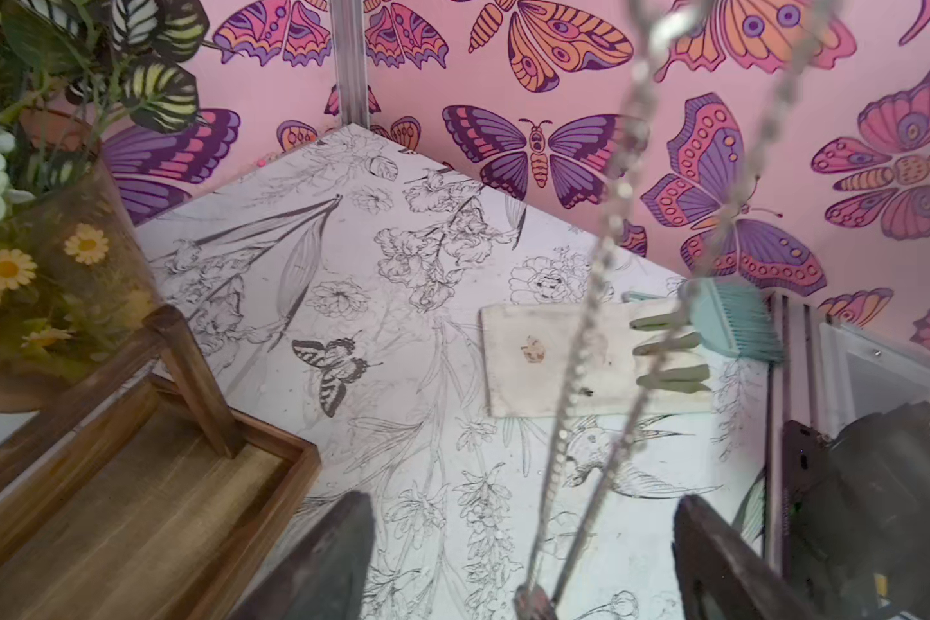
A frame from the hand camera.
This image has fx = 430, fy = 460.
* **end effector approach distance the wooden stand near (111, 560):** 4.4 inches
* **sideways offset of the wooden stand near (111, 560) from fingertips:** Left by 10.8 inches
